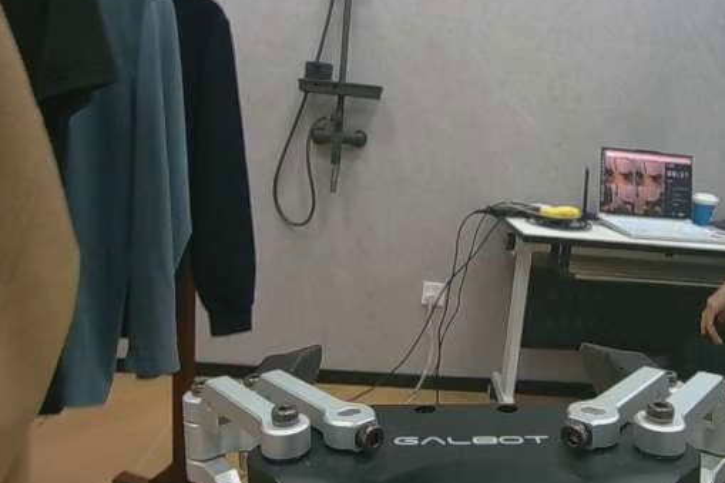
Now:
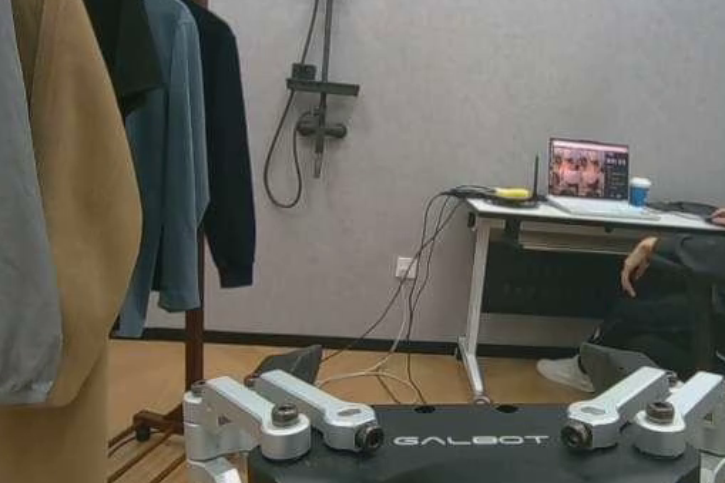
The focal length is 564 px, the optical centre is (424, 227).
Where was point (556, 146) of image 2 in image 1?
[608, 156]
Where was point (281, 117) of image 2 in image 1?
[293, 123]
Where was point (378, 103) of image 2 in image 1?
[403, 107]
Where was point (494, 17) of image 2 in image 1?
[537, 9]
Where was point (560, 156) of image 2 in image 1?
[613, 168]
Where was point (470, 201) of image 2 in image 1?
[509, 221]
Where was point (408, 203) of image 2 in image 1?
[436, 220]
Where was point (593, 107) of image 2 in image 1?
[648, 112]
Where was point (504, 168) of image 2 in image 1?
[547, 182]
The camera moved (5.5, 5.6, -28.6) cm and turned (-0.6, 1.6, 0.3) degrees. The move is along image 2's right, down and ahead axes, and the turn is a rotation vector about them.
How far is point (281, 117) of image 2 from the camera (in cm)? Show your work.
Same point in image 1: (293, 123)
Lens distortion: small
With the camera's turn undone = (293, 123) rotated by (0.6, -1.6, -0.3) degrees = (275, 117)
Disparity in x = 275 - 281 = -6 px, too small to triangulate
Depth by eye ~ 224.3 cm
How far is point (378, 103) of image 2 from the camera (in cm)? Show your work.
Same point in image 1: (403, 107)
Lens distortion: small
With the camera's turn undone = (403, 107) rotated by (0.6, -1.6, -0.3) degrees = (386, 101)
Disparity in x = 386 - 378 = 8 px, too small to triangulate
Depth by eye ~ 227.2 cm
